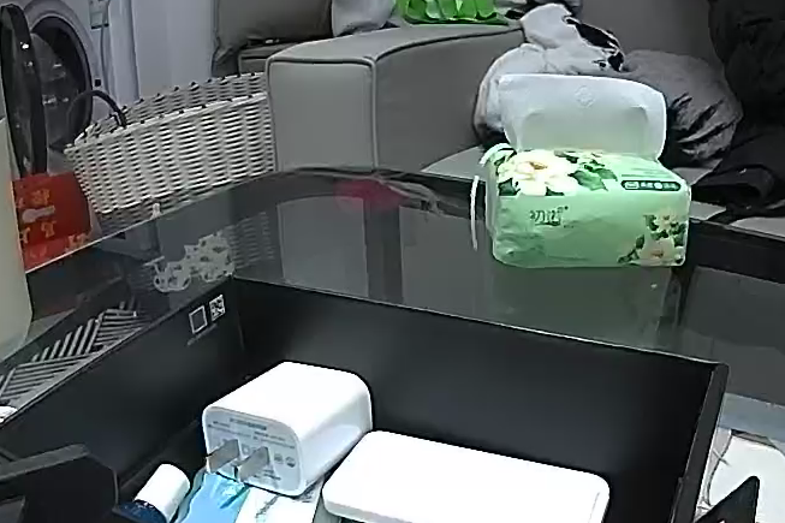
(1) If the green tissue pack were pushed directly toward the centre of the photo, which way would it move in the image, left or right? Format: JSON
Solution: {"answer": "left"}
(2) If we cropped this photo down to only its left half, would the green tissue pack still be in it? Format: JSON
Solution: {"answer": "no"}
